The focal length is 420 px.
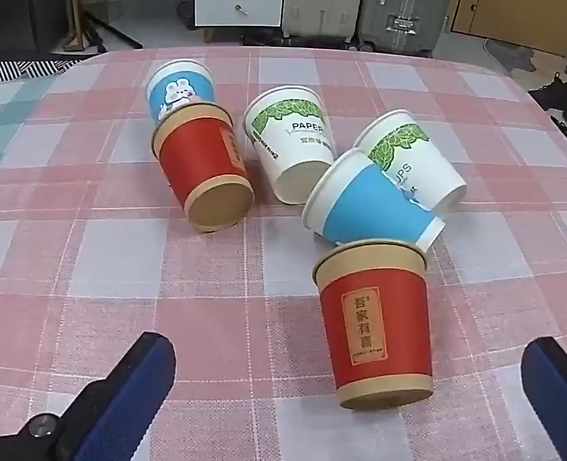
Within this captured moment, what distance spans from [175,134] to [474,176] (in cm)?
28.9

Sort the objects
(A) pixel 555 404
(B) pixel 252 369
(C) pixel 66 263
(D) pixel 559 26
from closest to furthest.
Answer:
1. (A) pixel 555 404
2. (B) pixel 252 369
3. (C) pixel 66 263
4. (D) pixel 559 26

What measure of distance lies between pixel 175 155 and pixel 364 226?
15.2cm

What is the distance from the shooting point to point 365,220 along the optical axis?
27.3 cm

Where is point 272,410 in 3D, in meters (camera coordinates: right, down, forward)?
(-0.009, 0.106, 0.233)

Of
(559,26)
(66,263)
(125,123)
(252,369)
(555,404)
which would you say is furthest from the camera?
(559,26)

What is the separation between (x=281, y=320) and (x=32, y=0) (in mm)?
1784

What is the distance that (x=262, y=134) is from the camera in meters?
0.338

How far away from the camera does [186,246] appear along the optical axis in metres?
0.315

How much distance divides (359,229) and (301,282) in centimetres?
5.8

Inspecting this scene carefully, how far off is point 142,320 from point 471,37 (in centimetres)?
234.4

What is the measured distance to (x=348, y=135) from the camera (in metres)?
0.422

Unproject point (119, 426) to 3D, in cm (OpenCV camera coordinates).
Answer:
(-3.8, 4.4, 8.2)

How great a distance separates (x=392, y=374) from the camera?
19.6 cm

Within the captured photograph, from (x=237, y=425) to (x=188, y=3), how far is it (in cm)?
200.1

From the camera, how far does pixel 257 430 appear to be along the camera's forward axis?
0.224 meters

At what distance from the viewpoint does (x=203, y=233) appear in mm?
324

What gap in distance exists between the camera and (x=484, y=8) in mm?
1877

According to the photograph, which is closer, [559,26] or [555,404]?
[555,404]

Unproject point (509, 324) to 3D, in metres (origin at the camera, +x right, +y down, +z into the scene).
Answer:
(0.166, 0.072, 0.274)

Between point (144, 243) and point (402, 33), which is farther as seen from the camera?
point (402, 33)

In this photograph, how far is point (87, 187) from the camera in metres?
0.354
